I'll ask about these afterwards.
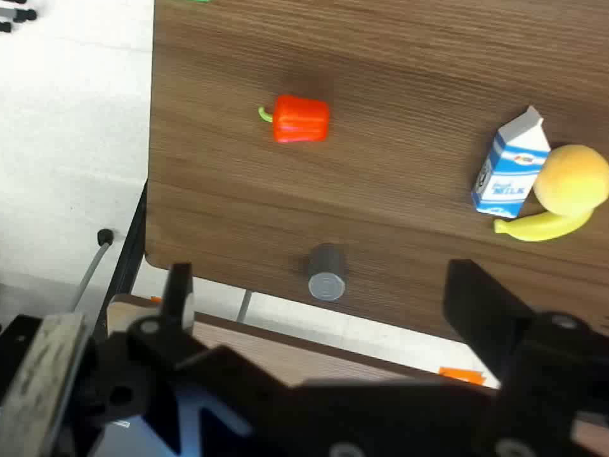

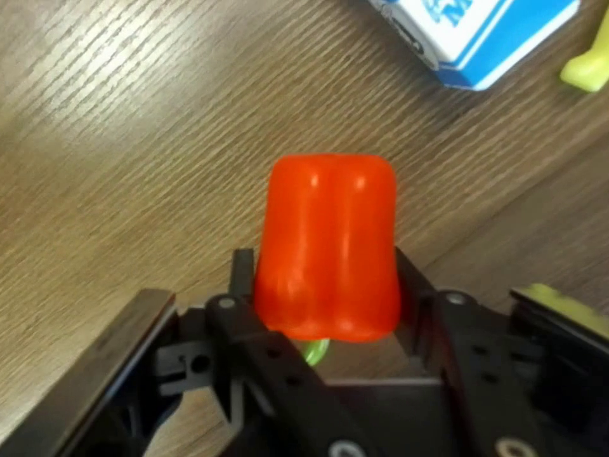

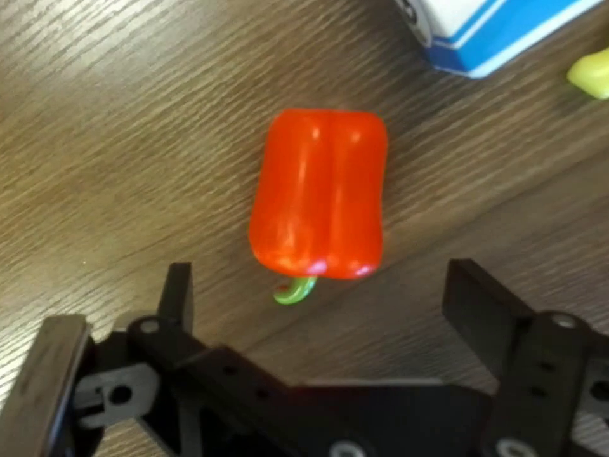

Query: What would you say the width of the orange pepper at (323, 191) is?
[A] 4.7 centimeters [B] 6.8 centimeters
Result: [A]
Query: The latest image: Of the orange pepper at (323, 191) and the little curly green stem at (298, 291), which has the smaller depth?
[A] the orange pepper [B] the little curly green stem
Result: [A]
